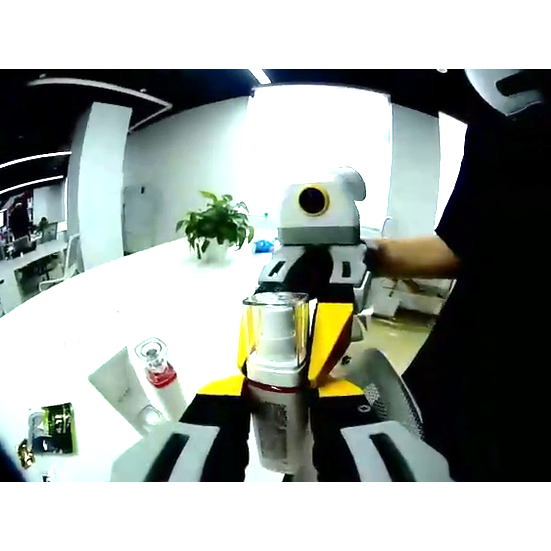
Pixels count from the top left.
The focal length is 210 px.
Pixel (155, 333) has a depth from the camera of 45.9 centimeters.
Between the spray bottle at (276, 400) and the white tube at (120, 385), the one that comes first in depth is the spray bottle.
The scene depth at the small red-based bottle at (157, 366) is 19.9 centimeters.
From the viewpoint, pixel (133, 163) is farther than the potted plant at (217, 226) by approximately 170.9 centimeters.
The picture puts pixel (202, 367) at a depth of 38.5 centimeters.
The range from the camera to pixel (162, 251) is 117.0 centimeters.
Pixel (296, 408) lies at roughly 8.6 centimeters from the camera.
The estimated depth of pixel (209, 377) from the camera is 36.2 centimeters.
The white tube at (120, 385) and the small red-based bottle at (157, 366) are 5.7 centimeters apart.
